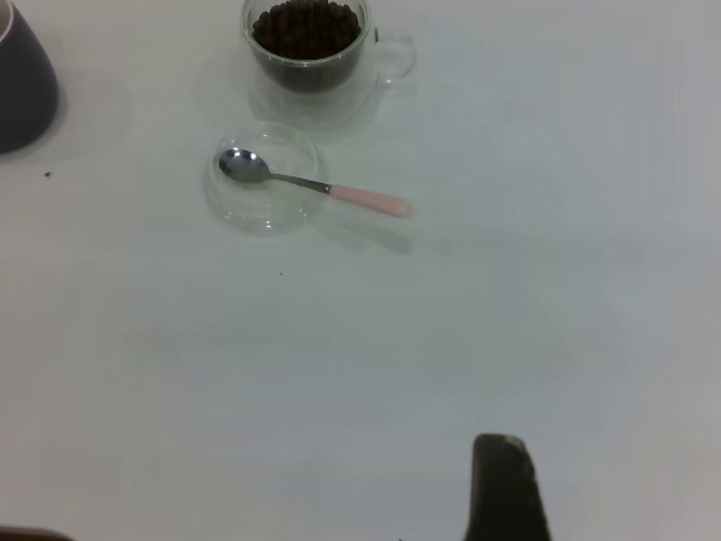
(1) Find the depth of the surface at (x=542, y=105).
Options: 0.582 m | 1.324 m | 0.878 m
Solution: 0.582 m
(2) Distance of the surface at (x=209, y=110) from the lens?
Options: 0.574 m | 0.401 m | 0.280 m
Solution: 0.574 m
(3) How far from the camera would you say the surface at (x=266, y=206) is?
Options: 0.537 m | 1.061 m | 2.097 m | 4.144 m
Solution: 0.537 m
